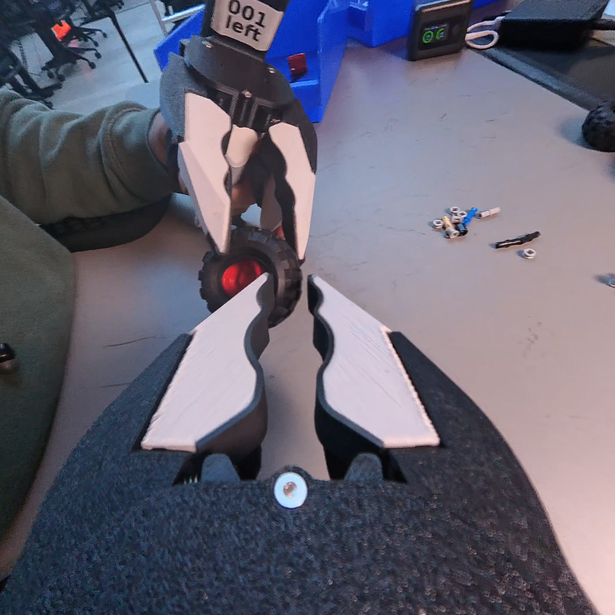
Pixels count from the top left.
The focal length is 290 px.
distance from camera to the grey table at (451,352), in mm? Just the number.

195

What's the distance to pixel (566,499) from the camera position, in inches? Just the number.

5.8

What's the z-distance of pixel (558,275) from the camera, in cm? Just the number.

21.3

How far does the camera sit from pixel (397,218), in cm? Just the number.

26.9

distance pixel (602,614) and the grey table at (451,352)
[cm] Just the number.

12.2

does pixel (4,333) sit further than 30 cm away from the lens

no

